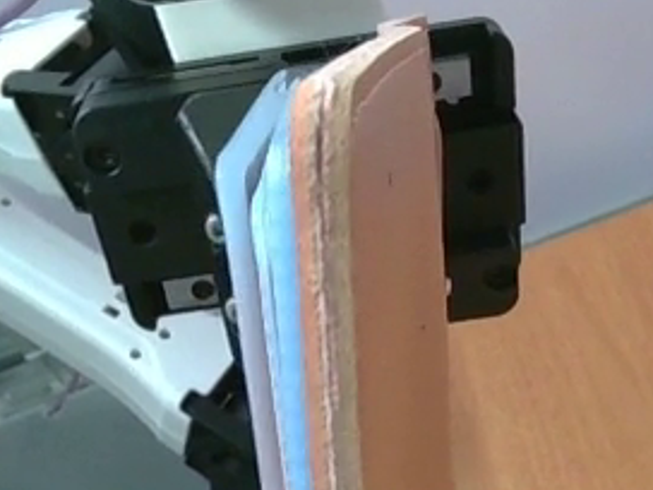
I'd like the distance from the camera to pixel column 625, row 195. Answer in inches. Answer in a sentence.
In this image, the depth of pixel column 625, row 195 is roughly 31.4 in.

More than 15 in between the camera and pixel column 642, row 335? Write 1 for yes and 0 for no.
1

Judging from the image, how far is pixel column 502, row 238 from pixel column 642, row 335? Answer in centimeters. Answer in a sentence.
Measured in 3D, the distance from pixel column 502, row 238 to pixel column 642, row 335 is 40.7 cm.

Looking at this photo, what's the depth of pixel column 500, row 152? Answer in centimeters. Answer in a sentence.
Pixel column 500, row 152 has a depth from the camera of 22.7 cm.

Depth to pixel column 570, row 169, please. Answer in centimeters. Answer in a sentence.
The camera sees pixel column 570, row 169 at a depth of 78.4 cm.

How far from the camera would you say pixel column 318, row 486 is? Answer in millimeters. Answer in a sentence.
Pixel column 318, row 486 has a depth from the camera of 85 mm.

